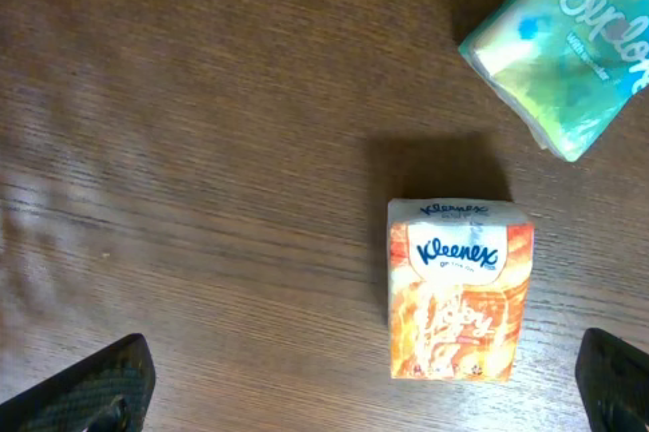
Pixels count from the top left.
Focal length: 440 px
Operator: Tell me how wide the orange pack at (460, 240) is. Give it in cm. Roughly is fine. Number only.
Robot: 5
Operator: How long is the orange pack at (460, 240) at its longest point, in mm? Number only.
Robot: 74
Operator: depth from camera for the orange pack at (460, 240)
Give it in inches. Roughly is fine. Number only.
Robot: 6
